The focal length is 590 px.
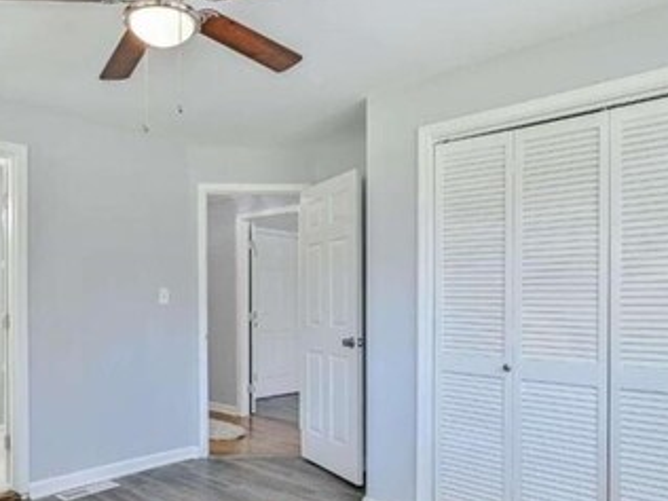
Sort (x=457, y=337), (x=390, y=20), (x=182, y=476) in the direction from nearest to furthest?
(x=390, y=20) → (x=457, y=337) → (x=182, y=476)

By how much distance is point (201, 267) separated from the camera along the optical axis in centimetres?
432

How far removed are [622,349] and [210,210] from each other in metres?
4.42

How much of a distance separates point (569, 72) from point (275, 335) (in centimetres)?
459

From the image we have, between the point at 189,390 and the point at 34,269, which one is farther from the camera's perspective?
the point at 189,390

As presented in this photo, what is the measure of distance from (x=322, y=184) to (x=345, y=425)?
1.63 metres

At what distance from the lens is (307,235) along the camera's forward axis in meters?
4.36

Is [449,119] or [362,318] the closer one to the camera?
[449,119]

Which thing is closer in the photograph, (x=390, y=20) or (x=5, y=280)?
(x=390, y=20)

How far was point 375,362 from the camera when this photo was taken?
3.34 metres

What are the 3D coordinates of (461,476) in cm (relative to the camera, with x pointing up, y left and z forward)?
(-115, -62, 305)

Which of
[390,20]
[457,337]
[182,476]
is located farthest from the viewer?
[182,476]

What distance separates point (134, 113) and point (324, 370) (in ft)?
7.04

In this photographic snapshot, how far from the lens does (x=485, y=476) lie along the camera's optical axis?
118 inches

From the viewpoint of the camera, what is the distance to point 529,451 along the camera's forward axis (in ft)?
9.50

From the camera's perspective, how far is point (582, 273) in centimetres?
283

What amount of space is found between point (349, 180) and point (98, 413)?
2222mm

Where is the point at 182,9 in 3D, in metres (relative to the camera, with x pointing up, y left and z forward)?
(0.74, 0.48, 1.84)

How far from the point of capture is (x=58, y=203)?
3452 millimetres

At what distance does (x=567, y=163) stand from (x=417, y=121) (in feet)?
2.50

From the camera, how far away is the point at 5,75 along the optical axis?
285 centimetres

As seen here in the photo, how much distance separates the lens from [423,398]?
3157mm

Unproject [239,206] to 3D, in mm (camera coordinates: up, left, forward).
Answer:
(445, 993, 6026)
